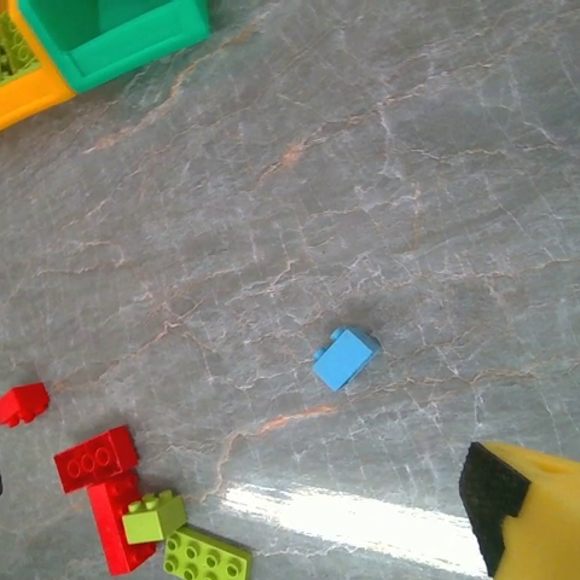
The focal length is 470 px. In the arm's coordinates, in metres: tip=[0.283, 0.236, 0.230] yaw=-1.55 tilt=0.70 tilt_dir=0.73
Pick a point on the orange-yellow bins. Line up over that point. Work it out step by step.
Orange-yellow bins: pixel (17, 91)
Where the gripper would land: (400, 363)
Gap right in the picture ≈ -0.278 m
Gap up in the picture ≈ 0.209 m
Picture right, in the arm's axes = (cos(yaw), sin(yaw)) = (cos(-1.55), sin(-1.55)) = (0.021, -1.000)
Picture up, in the arm's axes = (-sin(yaw), cos(yaw)) = (1.000, 0.021)
Move = gap right × picture right + gap up × picture up = -0.278 × (0.021, -1.000) + 0.209 × (1.000, 0.021) = (0.203, 0.282) m
New position = tip + move = (0.283, 0.236) + (0.203, 0.282) = (0.486, 0.518) m
Length of the move = √(0.203² + 0.282²) = 0.347 m
Already lined up (within 0.02 m)? 0.347 ≥ 0.02, so no
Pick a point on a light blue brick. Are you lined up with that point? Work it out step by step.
Light blue brick: pixel (344, 358)
Where the gripper would land: (400, 363)
Gap right in the picture ≈ -0.024 m
Gap up in the picture ≈ 0.005 m
Picture right, in the arm's axes = (cos(yaw), sin(yaw)) = (cos(-1.55), sin(-1.55)) = (0.021, -1.000)
Picture up, in the arm's axes = (-sin(yaw), cos(yaw)) = (1.000, 0.021)
Move = gap right × picture right + gap up × picture up = -0.024 × (0.021, -1.000) + 0.005 × (1.000, 0.021) = (0.004, 0.024) m
New position = tip + move = (0.283, 0.236) + (0.004, 0.024) = (0.287, 0.260) m
Length of the move = √(0.004² + 0.024²) = 0.024 m
Lined up (within 0.02 m)? 0.024 ≥ 0.02, so no
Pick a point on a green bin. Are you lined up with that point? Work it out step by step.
Green bin: pixel (120, 54)
Where the gripper would land: (400, 363)
Gap right in the picture ≈ -0.180 m
Gap up in the picture ≈ 0.217 m
Picture right, in the arm's axes = (cos(yaw), sin(yaw)) = (cos(-1.55), sin(-1.55)) = (0.021, -1.000)
Picture up, in the arm's axes = (-sin(yaw), cos(yaw)) = (1.000, 0.021)
Move = gap right × picture right + gap up × picture up = -0.180 × (0.021, -1.000) + 0.217 × (1.000, 0.021) = (0.213, 0.185) m
New position = tip + move = (0.283, 0.236) + (0.213, 0.185) = (0.496, 0.421) m
Length of the move = √(0.213² + 0.185²) = 0.282 m
Lined up (within 0.02 m)? 0.282 ≥ 0.02, so no
